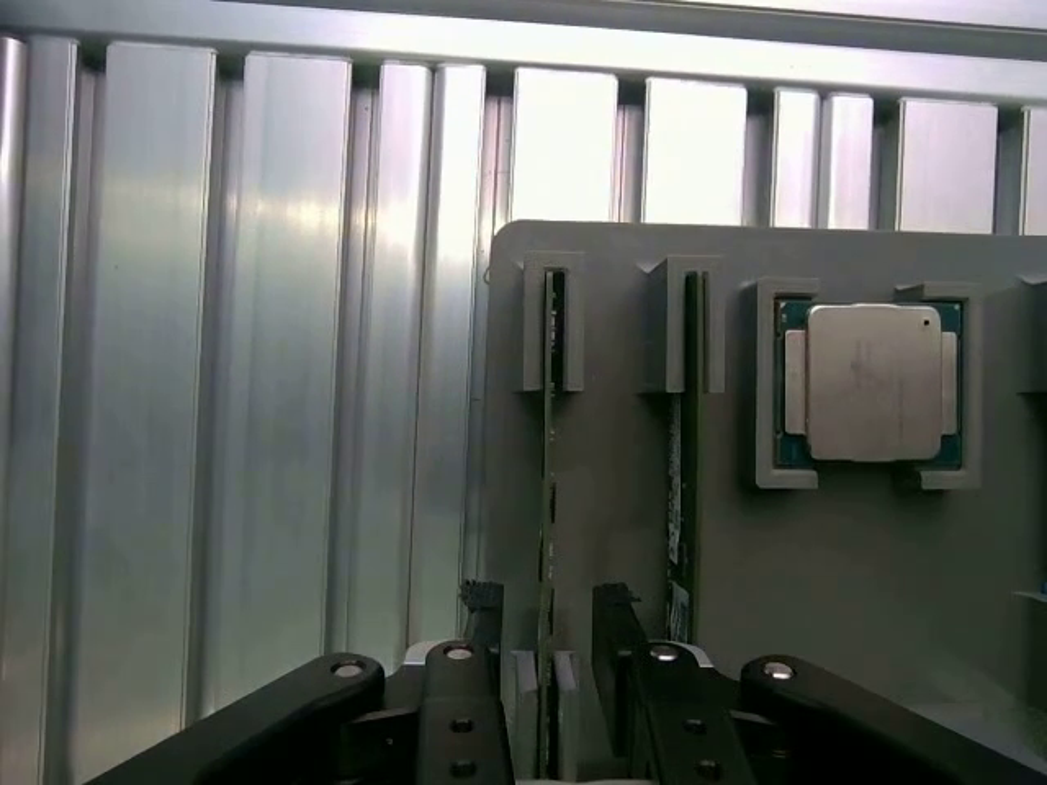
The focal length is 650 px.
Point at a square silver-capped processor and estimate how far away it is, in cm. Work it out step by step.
Location: (874, 355)
Opposite edges: (874, 305), (874, 462)
Apparent span = 462 - 305 = 157 px
Physical span ≈ 4.3 cm
Distance from the camera = focal length · physical span / apparent span = 650 · 4.3 / 157 = 17.8 cm
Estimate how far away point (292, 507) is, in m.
0.189
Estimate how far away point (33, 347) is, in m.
0.185
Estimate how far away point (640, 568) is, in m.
0.185
